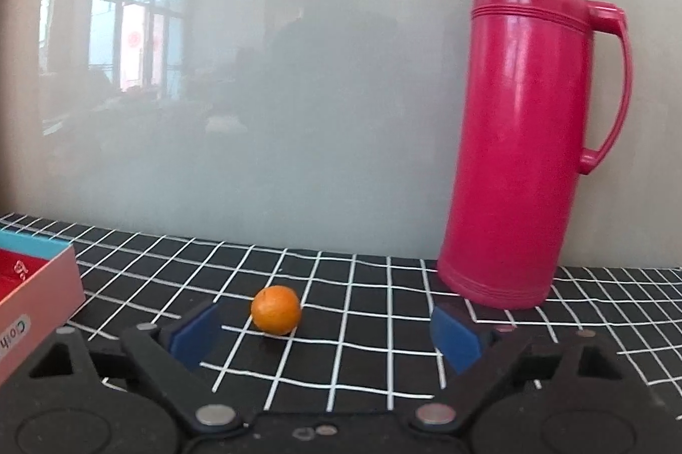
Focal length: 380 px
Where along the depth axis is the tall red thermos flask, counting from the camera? That's 11.5 inches.
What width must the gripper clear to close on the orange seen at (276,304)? Looks like 1.5 inches.
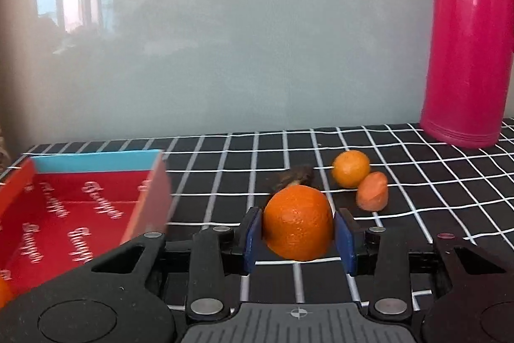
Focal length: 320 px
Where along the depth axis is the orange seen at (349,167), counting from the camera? That's 11.9 inches.
